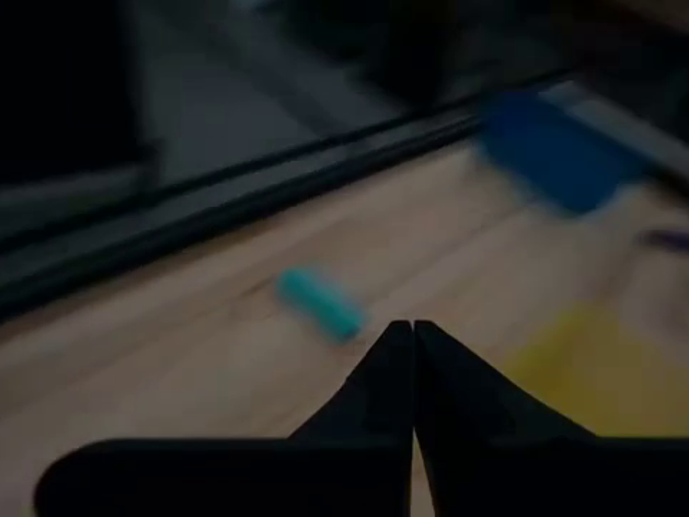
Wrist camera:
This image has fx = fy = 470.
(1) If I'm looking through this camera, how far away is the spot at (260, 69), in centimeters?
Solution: Approximately 252.8 cm.
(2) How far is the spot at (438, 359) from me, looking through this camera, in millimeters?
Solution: Maybe 81 mm.
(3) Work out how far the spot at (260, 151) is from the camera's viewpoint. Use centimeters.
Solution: It's 198.5 cm away.
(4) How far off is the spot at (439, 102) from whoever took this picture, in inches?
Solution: Maybe 102.2 in.
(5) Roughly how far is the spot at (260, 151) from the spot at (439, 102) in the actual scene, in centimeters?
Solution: Roughly 116.1 cm.
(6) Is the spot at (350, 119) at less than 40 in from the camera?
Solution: No.
